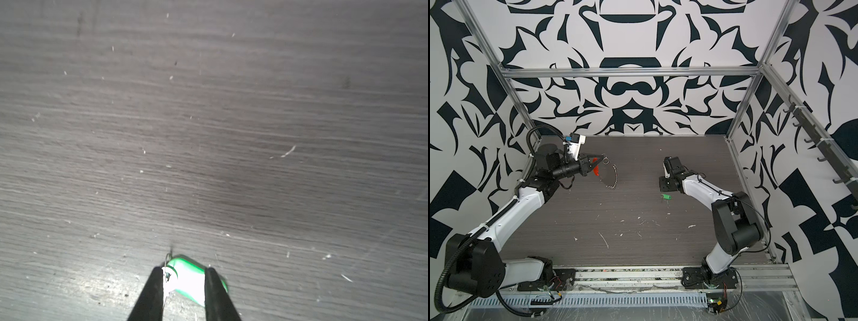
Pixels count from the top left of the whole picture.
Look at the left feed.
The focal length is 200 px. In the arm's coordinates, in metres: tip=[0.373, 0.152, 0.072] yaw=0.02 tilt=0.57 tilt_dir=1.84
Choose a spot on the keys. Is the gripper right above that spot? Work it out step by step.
Keys: pixel (188, 284)
Where the gripper would land: (193, 240)
Gap right in the image ≈ -0.005 m
Gap up in the image ≈ -0.030 m
Image right, in the arm's axes = (cos(yaw), sin(yaw)) = (cos(0.02), sin(0.02)) = (1.000, 0.020)
Image up, in the arm's axes = (-sin(yaw), cos(yaw)) = (-0.020, 1.000)
Move = gap right × image right + gap up × image up = -0.005 × (1.000, 0.020) + (-0.030) × (-0.020, 1.000) = (-0.004, -0.030) m
Goal = tip + move = (0.373, 0.152) + (-0.004, -0.030) = (0.369, 0.122) m
Distance to move = √((-0.004)² + (-0.030)²) = 0.030 m
Lined up (within 0.02 m)? 0.030 ≥ 0.02, so no
